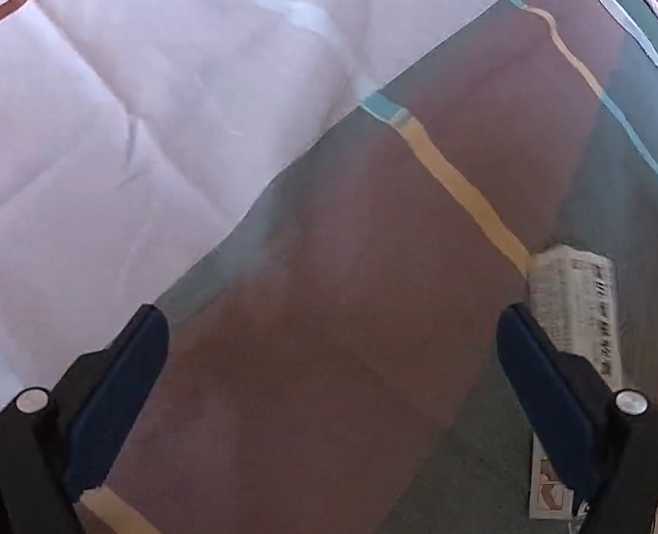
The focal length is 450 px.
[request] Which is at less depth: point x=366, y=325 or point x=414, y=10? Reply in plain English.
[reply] Of point x=414, y=10 and point x=366, y=325, the one nearer the lens is point x=366, y=325.
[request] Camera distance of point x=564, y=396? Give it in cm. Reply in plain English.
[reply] In camera coordinates, point x=564, y=396 has a depth of 8.0 centimeters.
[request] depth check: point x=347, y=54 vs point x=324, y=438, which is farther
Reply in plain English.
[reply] When point x=347, y=54 and point x=324, y=438 are compared by camera distance, the farther is point x=347, y=54.
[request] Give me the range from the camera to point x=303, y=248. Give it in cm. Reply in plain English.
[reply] The camera sees point x=303, y=248 at a depth of 17.1 centimeters.
